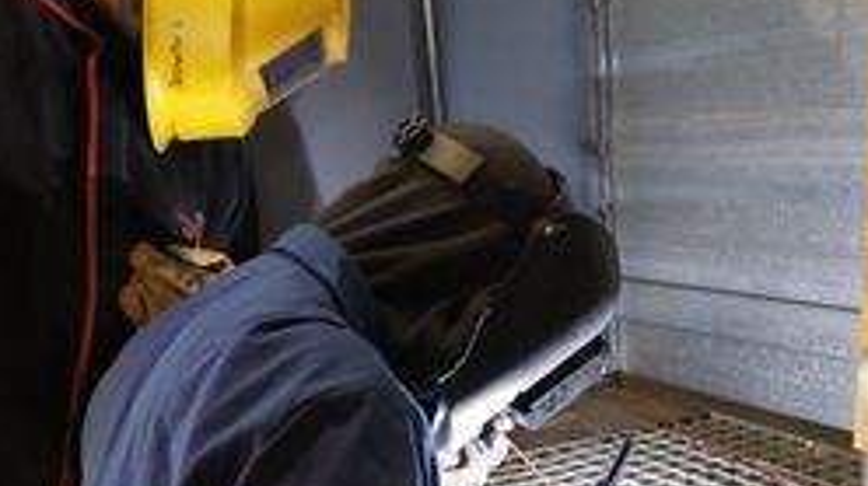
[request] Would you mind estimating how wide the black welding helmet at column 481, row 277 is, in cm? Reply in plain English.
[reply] The estimated width of the black welding helmet at column 481, row 277 is 23 cm.
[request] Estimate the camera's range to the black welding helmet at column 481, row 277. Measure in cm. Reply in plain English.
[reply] The black welding helmet at column 481, row 277 lies at roughly 124 cm from the camera.
